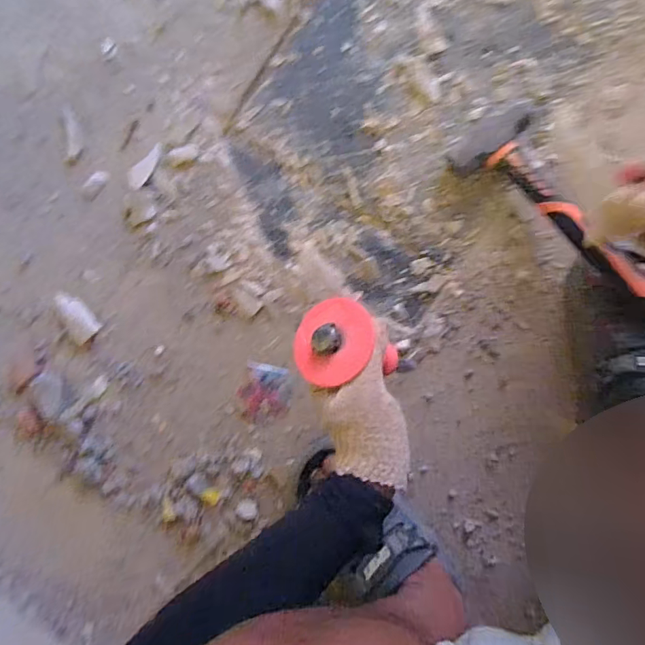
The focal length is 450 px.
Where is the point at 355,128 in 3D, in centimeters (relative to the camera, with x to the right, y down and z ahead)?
(3.9, -23.7, 51.4)

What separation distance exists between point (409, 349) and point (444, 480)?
170 mm

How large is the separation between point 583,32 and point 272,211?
0.42m

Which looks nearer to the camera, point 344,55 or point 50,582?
point 344,55

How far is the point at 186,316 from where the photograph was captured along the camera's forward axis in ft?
1.80

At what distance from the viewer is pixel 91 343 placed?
550 millimetres

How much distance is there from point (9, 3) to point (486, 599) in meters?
0.92

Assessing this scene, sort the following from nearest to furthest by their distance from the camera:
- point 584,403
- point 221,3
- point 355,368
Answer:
point 355,368 < point 221,3 < point 584,403

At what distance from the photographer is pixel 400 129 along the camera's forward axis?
51.6cm

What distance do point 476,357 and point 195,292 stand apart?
350 mm

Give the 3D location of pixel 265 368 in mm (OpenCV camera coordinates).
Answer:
(-70, 50, 558)

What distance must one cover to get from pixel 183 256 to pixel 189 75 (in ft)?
0.71

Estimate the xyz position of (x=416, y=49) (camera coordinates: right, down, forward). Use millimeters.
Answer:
(112, -327, 496)

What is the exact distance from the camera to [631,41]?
485 millimetres

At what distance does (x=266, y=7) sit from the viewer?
0.48m

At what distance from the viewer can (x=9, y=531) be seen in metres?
0.60

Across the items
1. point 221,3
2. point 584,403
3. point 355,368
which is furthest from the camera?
point 584,403

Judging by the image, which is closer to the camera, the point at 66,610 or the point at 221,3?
the point at 221,3

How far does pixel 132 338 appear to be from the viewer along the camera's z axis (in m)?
0.56

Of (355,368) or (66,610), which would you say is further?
(66,610)

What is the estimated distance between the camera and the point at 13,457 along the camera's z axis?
59.1 centimetres

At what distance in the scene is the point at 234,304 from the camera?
1.796 feet

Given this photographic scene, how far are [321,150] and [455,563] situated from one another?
1.734 ft
